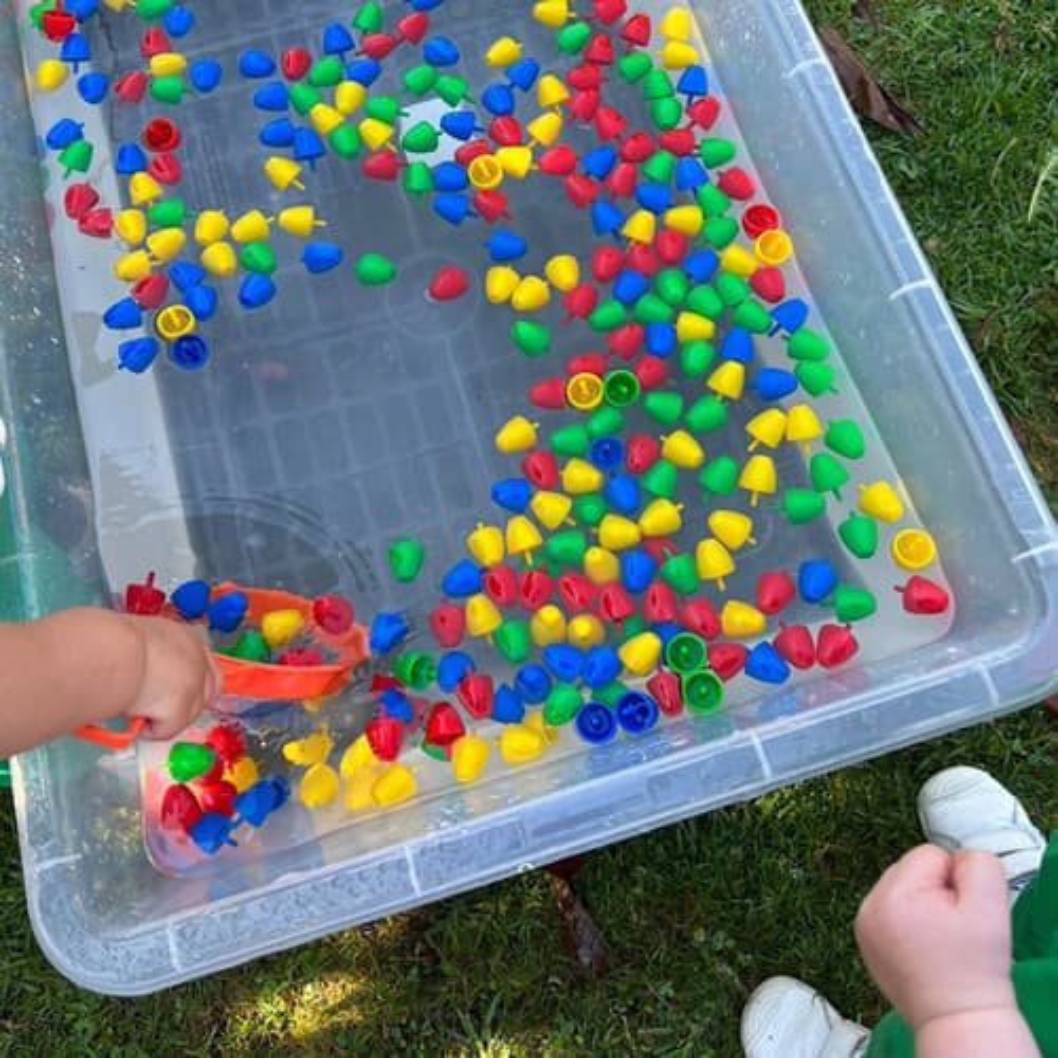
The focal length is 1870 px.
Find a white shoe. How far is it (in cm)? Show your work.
Position in the image: (980, 822)
Edges: (925, 783), (1037, 862)
Size in pixels = √((1037 - 925)² + (862 - 783)²) = 137 px
Physical size ≈ 9.5 cm
Depth = focal length × physical size / size in pixels = 1870 × 9.5 / 137 = 129.7 cm
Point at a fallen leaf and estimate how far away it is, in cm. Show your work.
Position in the image: (866, 87)
Edges: (819, 28), (906, 134)
Size in pixels = √((906 - 819)² + (134 - 28)²) = 137 px
Physical size ≈ 11.0 cm
Depth = focal length × physical size / size in pixels = 1870 × 11.0 / 137 = 150.1 cm
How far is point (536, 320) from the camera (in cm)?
142.0
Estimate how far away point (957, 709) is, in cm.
120.9
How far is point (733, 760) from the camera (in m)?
1.204
